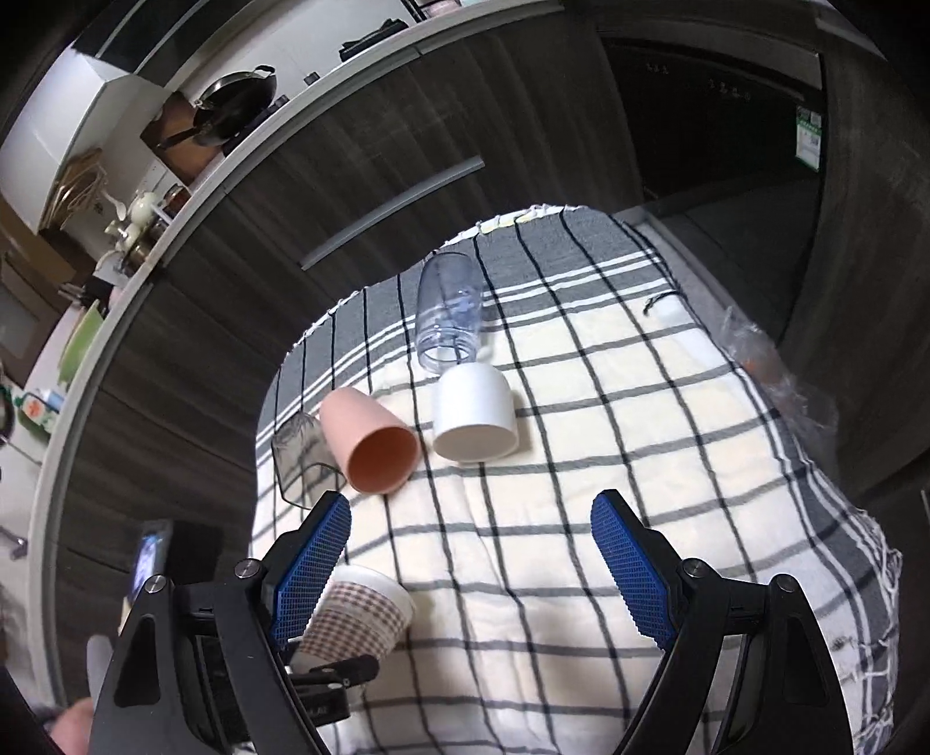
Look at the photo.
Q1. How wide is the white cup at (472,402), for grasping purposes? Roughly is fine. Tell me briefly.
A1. Looks like 0.06 m.

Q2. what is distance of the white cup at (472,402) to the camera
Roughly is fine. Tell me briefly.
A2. Looks like 0.26 m.

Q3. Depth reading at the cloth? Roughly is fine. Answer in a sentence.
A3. It's roughly 0.21 m from the lens.

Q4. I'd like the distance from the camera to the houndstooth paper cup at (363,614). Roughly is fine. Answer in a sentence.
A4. Its depth is about 0.20 m.

